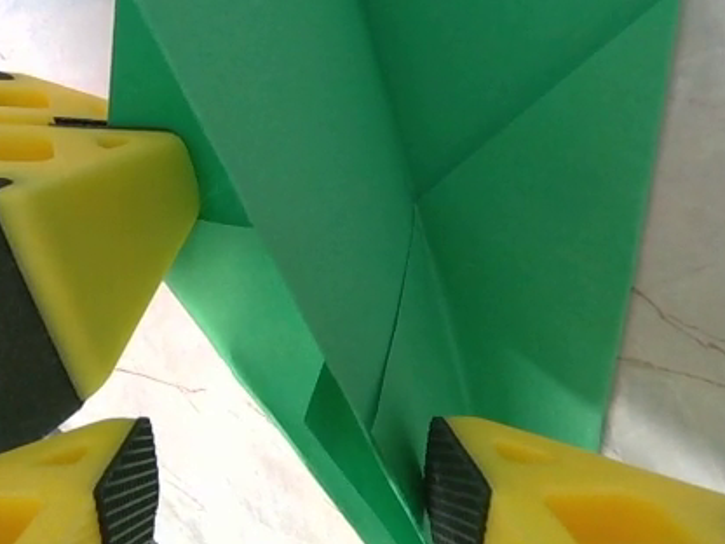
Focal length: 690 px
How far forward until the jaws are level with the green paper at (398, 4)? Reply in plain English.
The forward offset of the green paper at (398, 4) from the gripper's fingertips along the approach axis is 3.6 cm.
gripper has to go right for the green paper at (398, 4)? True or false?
true
